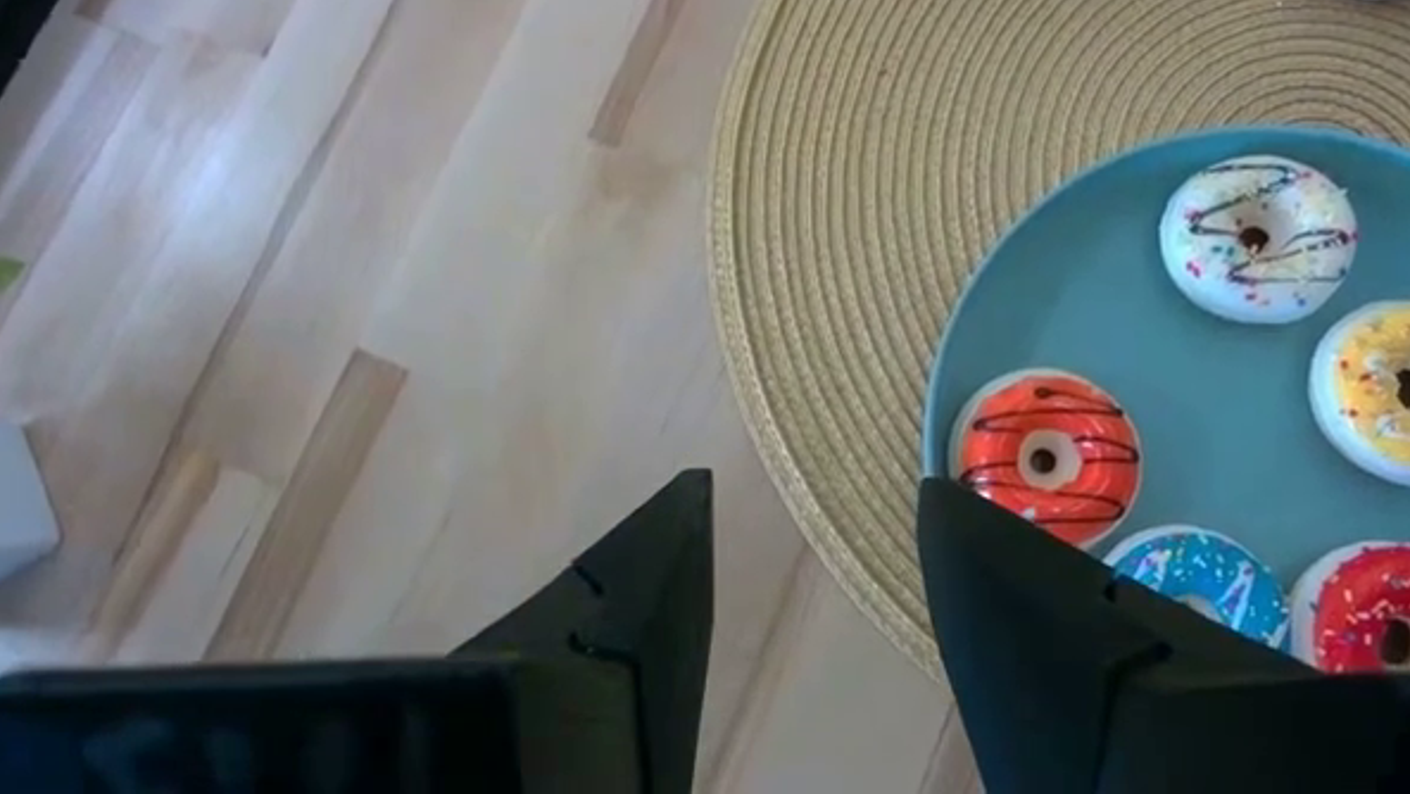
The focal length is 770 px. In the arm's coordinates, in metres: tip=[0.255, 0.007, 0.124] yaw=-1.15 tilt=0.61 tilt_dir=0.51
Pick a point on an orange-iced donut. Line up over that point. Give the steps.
Orange-iced donut: at (1042, 438)
Where the gripper would land: (819, 546)
Offset right in the picture ≈ 0.060 m
Offset up in the picture ≈ 0.026 m
Picture right, in the arm's axes = (cos(yaw), sin(yaw)) = (cos(-1.15), sin(-1.15)) = (0.408, -0.913)
Picture up, in the arm's axes = (-sin(yaw), cos(yaw)) = (0.913, 0.408)
Move = offset right * picture right + offset up * picture up = 0.060 * (0.408, -0.913) + 0.026 * (0.913, 0.408) = (0.048, -0.044) m
Target = tip + move = (0.255, 0.007) + (0.048, -0.044) = (0.303, -0.037) m
Distance to move = sqrt(0.048^2 + (-0.044)^2) = 0.065 m
Lined up before the move (within 0.02 m)? 0.065 >= 0.02, so no
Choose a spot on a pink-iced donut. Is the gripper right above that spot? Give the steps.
Pink-iced donut: at (1396, 612)
Where the gripper would land: (819, 546)
Offset right in the picture ≈ 0.144 m
Offset up in the picture ≈ -0.019 m
Picture right, in the arm's axes = (cos(yaw), sin(yaw)) = (cos(-1.15), sin(-1.15)) = (0.408, -0.913)
Picture up, in the arm's axes = (-sin(yaw), cos(yaw)) = (0.913, 0.408)
Move = offset right * picture right + offset up * picture up = 0.144 * (0.408, -0.913) + (-0.019) * (0.913, 0.408) = (0.041, -0.139) m
Target = tip + move = (0.255, 0.007) + (0.041, -0.139) = (0.296, -0.132) m
Distance to move = sqrt(0.041^2 + (-0.139)^2) = 0.145 m
Lined up (within 0.02 m)? 0.145 >= 0.02, so no
